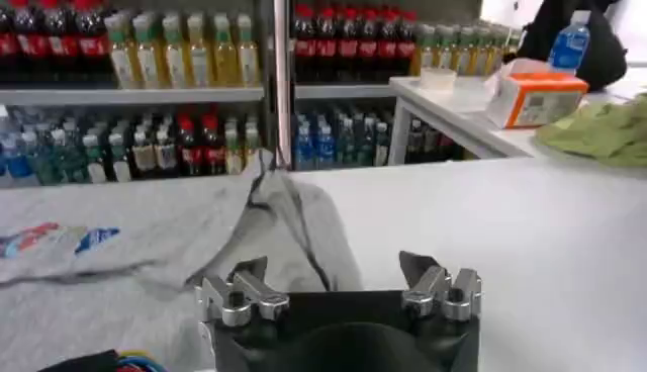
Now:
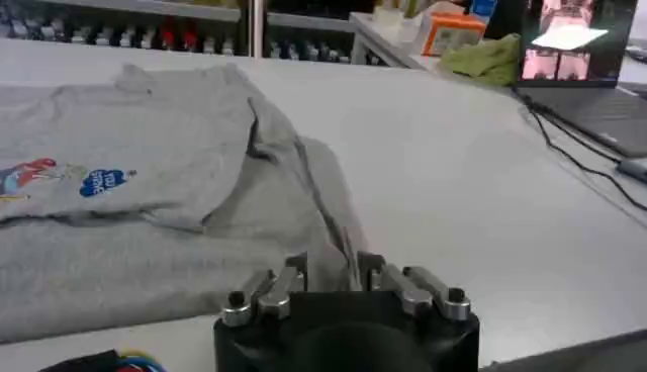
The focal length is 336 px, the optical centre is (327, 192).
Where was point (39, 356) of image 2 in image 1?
out of view
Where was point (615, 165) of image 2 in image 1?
out of view
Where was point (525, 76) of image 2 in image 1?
out of view
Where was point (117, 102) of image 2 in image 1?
[59, 345]
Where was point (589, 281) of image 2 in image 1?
out of view
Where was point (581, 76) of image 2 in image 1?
out of view
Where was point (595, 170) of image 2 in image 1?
out of view
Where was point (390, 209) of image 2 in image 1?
out of view
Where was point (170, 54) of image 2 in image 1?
[174, 187]
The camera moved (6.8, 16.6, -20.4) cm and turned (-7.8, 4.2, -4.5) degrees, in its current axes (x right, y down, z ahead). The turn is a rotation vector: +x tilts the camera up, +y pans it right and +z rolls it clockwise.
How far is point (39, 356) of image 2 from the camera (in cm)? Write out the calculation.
In image 1: out of view, so can't triangulate
Estimated depth ≈ 18.4 cm
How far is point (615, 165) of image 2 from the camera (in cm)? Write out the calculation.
In image 1: out of view, so can't triangulate
Estimated depth ≈ 49.8 cm
